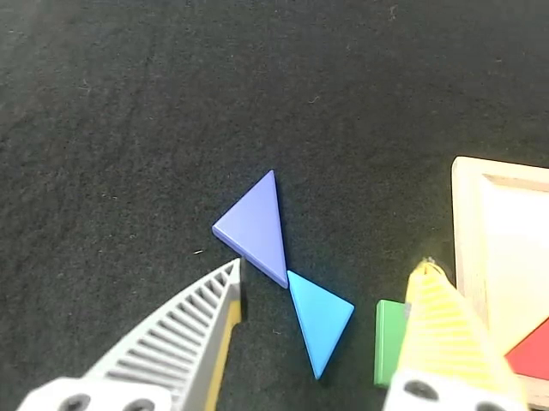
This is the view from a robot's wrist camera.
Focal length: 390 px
### need distance the blue triangle located at (x=319, y=321) to the spot at pixel (x=93, y=42)
(in meters)
0.250 metres

### Distance to the spot at pixel (x=202, y=124) exceeds distance to the blue triangle located at (x=319, y=321) by how much? (in meters)
0.067 metres

### For the log: distance between the spot at pixel (x=165, y=186) and the spot at pixel (x=202, y=124)? (in meters)
0.048 metres

### Is it the spot at pixel (x=323, y=157) or the spot at pixel (x=208, y=297) that's farther from the camera?
the spot at pixel (x=323, y=157)

